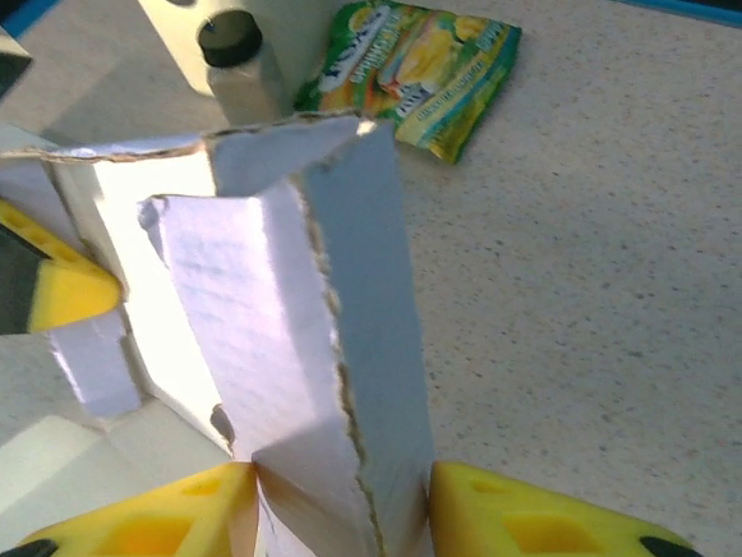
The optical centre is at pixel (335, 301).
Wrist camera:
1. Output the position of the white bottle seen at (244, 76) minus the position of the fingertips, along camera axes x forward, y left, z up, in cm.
(24.9, 6.4, 19.0)
